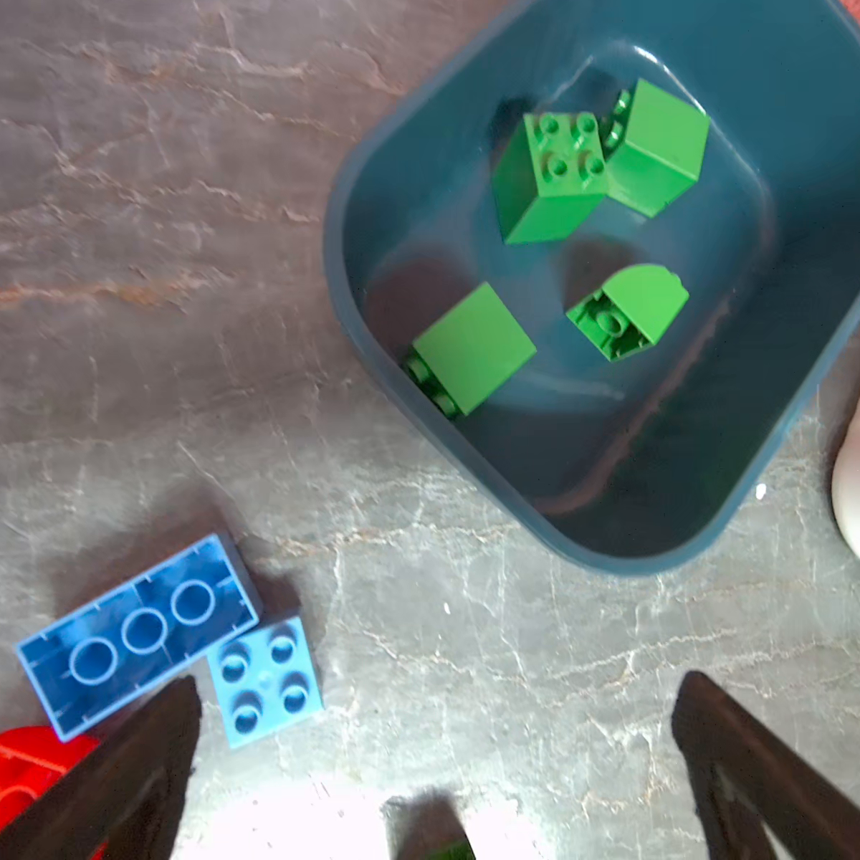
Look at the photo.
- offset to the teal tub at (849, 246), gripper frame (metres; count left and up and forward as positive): [-0.183, 0.059, 0.158]
